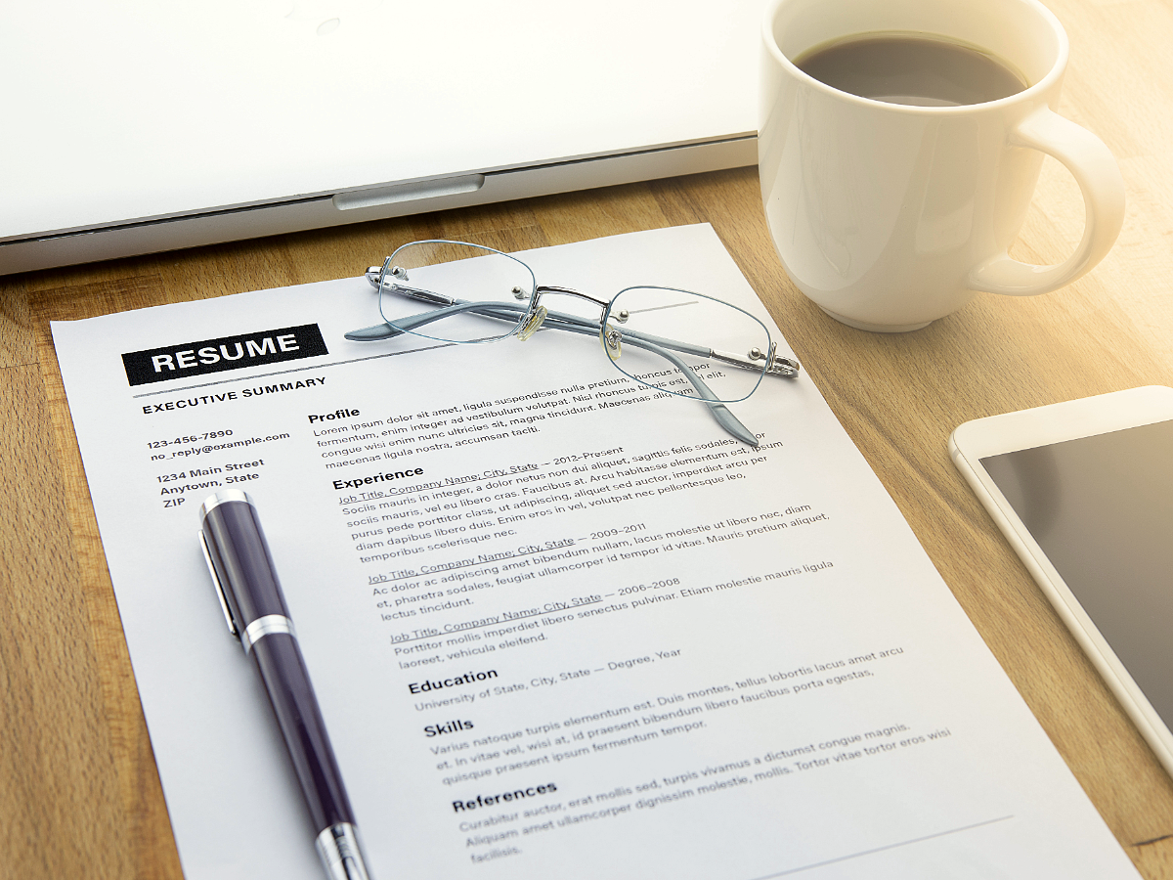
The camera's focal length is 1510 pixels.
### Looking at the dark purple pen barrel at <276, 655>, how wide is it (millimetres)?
12 millimetres

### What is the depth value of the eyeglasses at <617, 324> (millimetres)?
477 millimetres

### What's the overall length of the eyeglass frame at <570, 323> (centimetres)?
13.8 centimetres

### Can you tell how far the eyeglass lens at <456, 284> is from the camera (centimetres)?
48.8 centimetres

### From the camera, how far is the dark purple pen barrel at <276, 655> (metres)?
0.385 metres

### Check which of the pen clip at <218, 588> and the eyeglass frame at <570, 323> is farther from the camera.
the eyeglass frame

